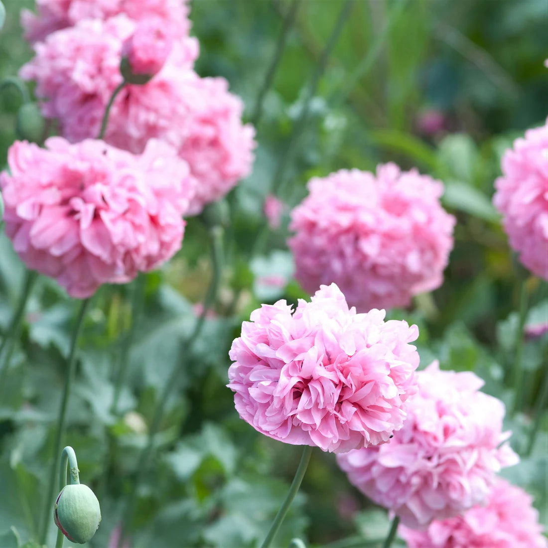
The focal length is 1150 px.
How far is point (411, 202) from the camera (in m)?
0.773
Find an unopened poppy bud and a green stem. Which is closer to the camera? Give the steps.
Unopened poppy bud: pixel (145, 51), depth ≈ 66.7 cm
Green stem: pixel (520, 349), depth ≈ 77.1 cm
Depths: 66.7 < 77.1
Answer: unopened poppy bud
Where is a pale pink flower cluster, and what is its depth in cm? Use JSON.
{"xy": [323, 372], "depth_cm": 51.5}
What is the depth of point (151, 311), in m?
0.953
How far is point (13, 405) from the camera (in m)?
0.808
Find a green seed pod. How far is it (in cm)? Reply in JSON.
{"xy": [77, 513], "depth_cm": 52.9}
